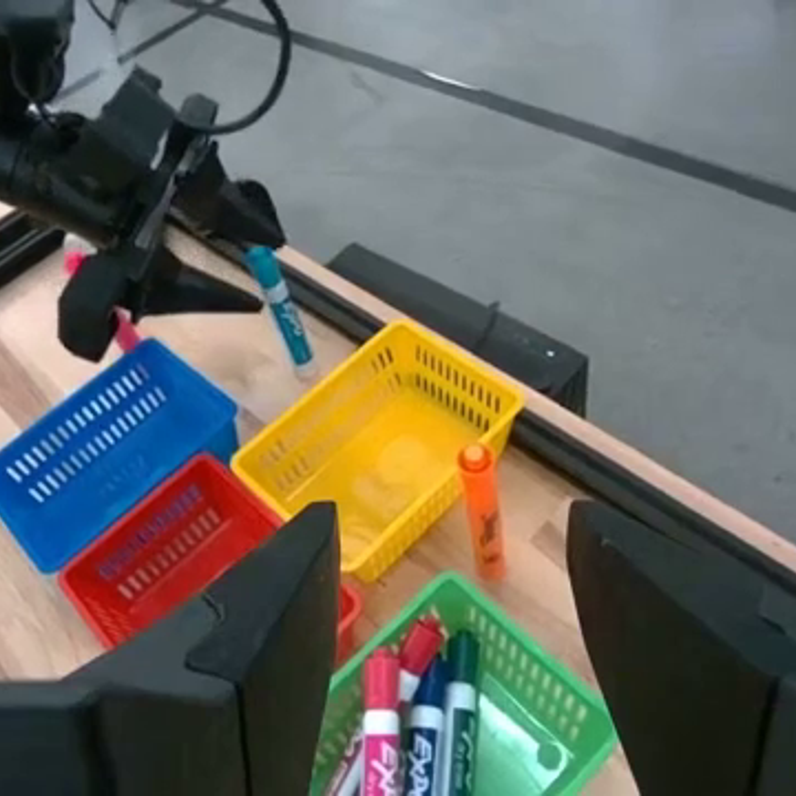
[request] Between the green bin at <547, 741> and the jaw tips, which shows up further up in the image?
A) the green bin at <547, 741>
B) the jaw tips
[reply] B) the jaw tips
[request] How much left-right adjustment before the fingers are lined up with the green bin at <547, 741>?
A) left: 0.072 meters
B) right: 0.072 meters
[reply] B) right: 0.072 meters
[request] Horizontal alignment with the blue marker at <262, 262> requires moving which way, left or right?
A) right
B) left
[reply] B) left
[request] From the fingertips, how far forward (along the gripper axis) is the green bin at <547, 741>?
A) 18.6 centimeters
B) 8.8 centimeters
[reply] A) 18.6 centimeters
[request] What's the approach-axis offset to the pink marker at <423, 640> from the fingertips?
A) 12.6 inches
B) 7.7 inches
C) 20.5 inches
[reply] B) 7.7 inches
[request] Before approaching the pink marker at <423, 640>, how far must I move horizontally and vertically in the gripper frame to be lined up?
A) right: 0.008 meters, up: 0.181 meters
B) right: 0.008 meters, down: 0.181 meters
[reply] B) right: 0.008 meters, down: 0.181 meters
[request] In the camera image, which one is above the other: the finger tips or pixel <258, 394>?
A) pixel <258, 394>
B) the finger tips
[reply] A) pixel <258, 394>
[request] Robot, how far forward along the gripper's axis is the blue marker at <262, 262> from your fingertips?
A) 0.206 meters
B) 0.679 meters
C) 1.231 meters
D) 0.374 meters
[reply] D) 0.374 meters
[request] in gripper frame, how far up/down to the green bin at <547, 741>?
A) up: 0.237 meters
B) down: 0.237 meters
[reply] B) down: 0.237 meters
